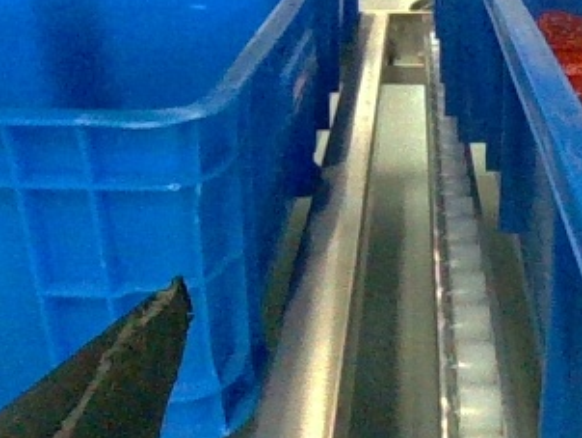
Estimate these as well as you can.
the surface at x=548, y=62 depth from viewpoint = 33 centimeters.
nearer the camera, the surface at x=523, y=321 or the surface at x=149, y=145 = The surface at x=149, y=145.
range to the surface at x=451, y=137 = 68 centimeters.
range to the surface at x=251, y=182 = 36 centimeters.
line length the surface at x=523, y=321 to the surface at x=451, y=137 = 26 centimeters.
